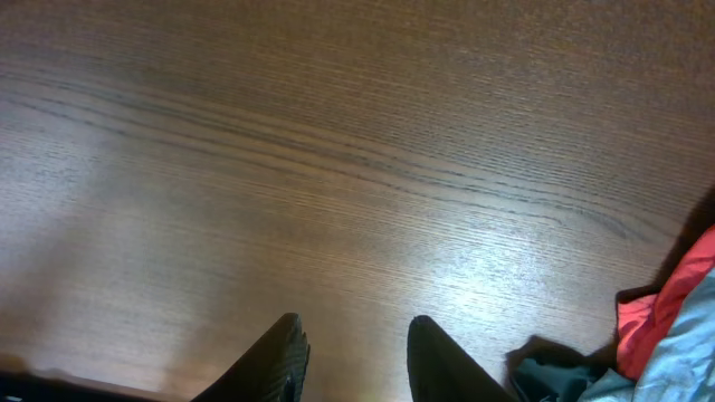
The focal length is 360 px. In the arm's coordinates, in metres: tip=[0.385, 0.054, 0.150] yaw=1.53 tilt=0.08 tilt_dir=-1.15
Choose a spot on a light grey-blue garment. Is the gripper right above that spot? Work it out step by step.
Light grey-blue garment: pixel (678, 374)
Spot straight below the gripper: (374, 144)
Offset right in the image ≈ 0.228 m
Offset up in the image ≈ -0.157 m
Image right, in the arm's axes = (cos(yaw), sin(yaw)) = (cos(1.53), sin(1.53)) = (0.041, 0.999)
Image up, in the arm's axes = (-sin(yaw), cos(yaw)) = (-0.999, 0.041)
Move = offset right * image right + offset up * image up = 0.228 * (0.041, 0.999) + (-0.157) * (-0.999, 0.041) = (0.166, 0.221) m
Goal = tip + move = (0.385, 0.054) + (0.166, 0.221) = (0.551, 0.275) m
Distance to move = sqrt(0.166^2 + 0.221^2) = 0.276 m
Lined up (within 0.02 m)? 0.276 >= 0.02, so no
